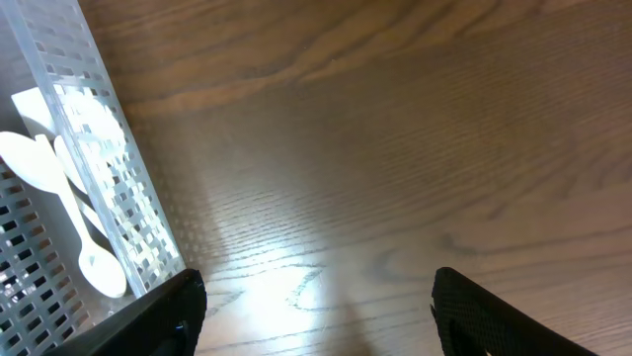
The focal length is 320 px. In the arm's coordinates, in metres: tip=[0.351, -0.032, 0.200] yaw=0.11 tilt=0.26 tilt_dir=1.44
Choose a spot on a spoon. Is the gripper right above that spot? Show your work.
Spoon: at (27, 154)
Spot straight below the gripper: (300, 172)
Error right in the picture: about -0.232 m
Error up in the picture: about 0.021 m
Picture right, in the arm's axes = (cos(yaw), sin(yaw)) = (cos(0.11), sin(0.11)) = (0.994, 0.110)
Picture up, in the arm's axes = (-sin(yaw), cos(yaw)) = (-0.110, 0.994)
Move = error right * picture right + error up * picture up = -0.232 * (0.994, 0.110) + 0.021 * (-0.110, 0.994) = (-0.233, -0.005) m
Target = tip + move = (0.351, -0.032) + (-0.233, -0.005) = (0.118, -0.037) m
Length of the move = sqrt((-0.233)^2 + (-0.005)^2) = 0.233 m
Lined up (within 0.02 m)? 0.233 >= 0.02, so no
